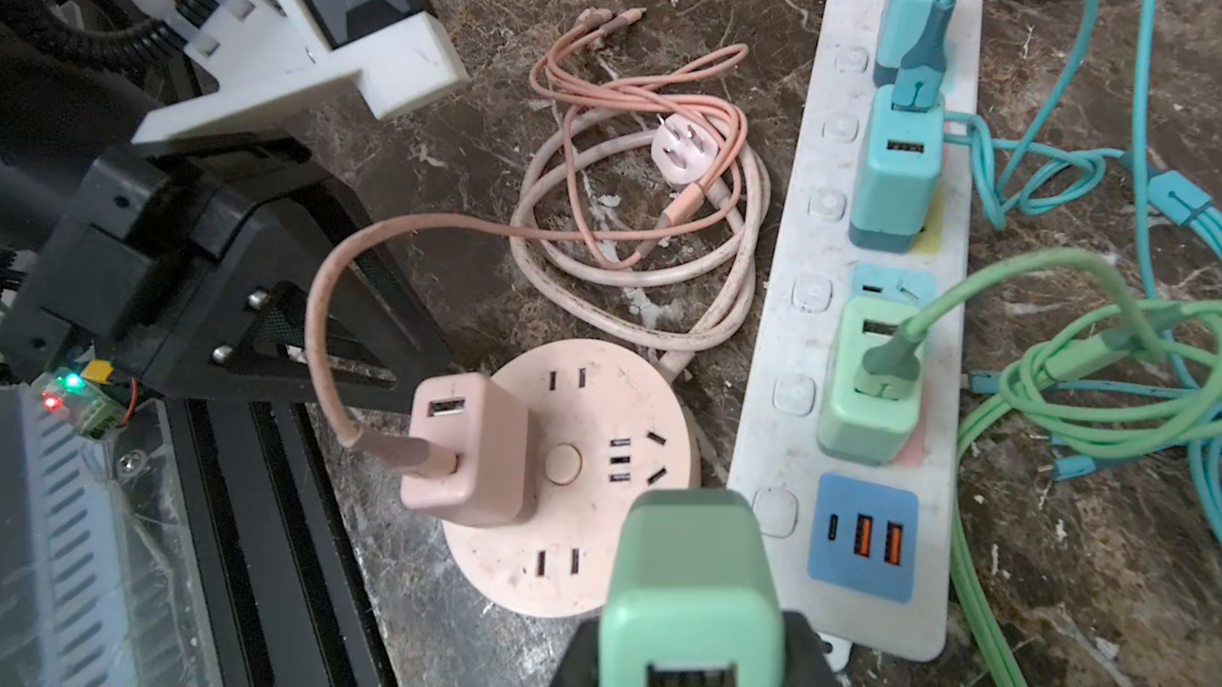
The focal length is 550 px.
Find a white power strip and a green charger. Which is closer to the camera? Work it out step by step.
White power strip: pixel (882, 605), depth: about 17.9 cm
Green charger: pixel (691, 652), depth: about 7.4 cm
Comparison: 7.4 < 17.9
Answer: green charger
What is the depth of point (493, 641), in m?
0.22
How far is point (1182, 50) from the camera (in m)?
0.29
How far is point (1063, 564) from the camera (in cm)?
20.3
